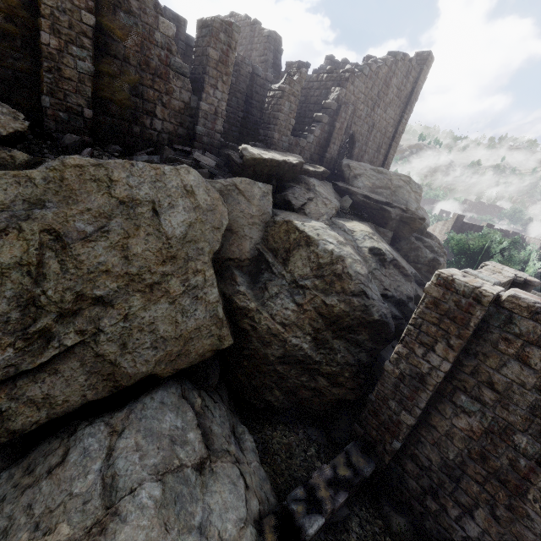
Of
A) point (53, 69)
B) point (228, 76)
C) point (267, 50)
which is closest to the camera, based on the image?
point (53, 69)

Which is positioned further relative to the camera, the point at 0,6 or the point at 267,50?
the point at 267,50

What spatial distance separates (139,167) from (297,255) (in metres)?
5.62

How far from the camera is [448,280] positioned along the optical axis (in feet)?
22.1

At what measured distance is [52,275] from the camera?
6312 millimetres

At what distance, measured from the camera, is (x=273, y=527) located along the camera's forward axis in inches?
233

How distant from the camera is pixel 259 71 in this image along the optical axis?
18.5m

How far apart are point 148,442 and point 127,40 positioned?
41.6 ft

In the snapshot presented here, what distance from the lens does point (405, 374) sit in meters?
7.66

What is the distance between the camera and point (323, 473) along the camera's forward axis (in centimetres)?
745

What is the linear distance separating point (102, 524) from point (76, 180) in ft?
24.0

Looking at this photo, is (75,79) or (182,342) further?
(75,79)

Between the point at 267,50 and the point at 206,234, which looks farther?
the point at 267,50

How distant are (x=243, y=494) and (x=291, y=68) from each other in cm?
2501

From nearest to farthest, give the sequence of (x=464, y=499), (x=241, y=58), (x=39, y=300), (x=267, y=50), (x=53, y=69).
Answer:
(x=39, y=300)
(x=464, y=499)
(x=53, y=69)
(x=241, y=58)
(x=267, y=50)

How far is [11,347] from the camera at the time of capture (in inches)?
235

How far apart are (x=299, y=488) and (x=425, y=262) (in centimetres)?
1531

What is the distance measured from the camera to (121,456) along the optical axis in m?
5.98

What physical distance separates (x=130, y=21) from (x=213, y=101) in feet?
12.2

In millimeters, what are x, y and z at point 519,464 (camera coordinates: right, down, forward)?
(5641, 4396, 6129)

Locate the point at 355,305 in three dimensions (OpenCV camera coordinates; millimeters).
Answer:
(2844, 1174, 9055)

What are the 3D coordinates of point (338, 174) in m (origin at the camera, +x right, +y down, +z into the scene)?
(4.80, -6.76, 19.06)

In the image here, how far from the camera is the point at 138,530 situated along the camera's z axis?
479 centimetres
